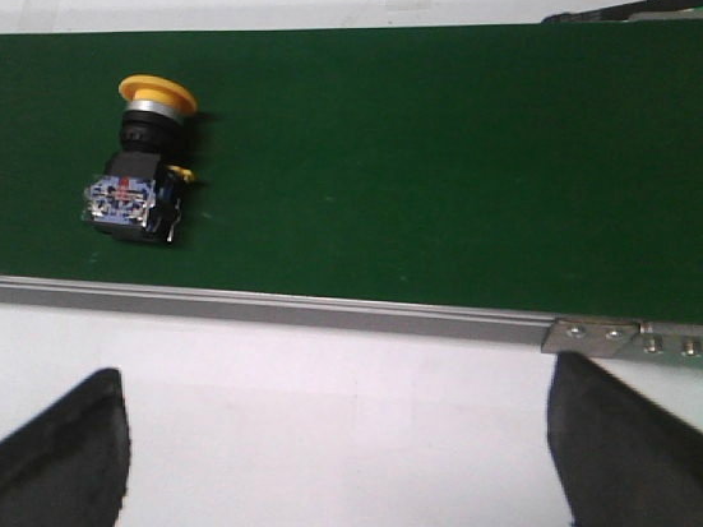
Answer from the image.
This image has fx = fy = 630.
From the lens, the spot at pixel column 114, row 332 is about 38 centimetres away.
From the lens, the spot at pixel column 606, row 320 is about 27 centimetres away.
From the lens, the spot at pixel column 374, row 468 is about 34 centimetres away.
